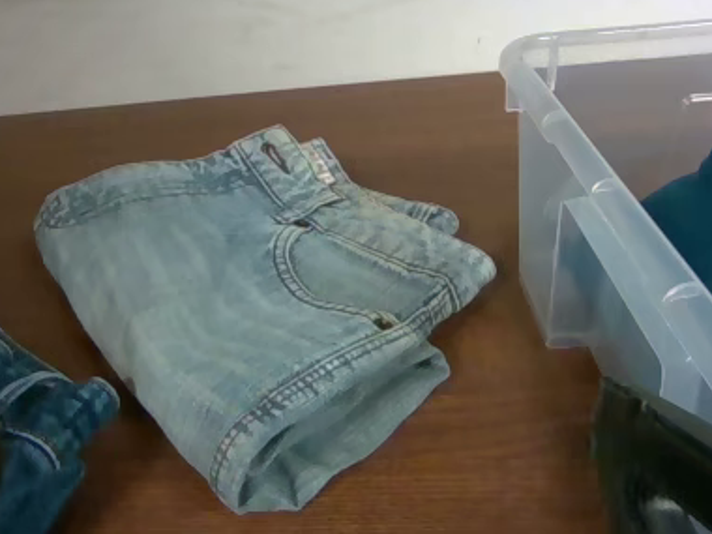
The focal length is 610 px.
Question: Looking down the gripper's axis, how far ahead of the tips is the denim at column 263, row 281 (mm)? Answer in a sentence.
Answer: Depth-wise, along the approach, the denim at column 263, row 281 lies in front of the fingers by 208 mm.

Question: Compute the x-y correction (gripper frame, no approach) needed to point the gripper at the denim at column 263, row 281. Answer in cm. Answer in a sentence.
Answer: Aligning the claw with the denim at column 263, row 281 in gripper coordinates takes 2.0 cm left and 11.5 cm down.

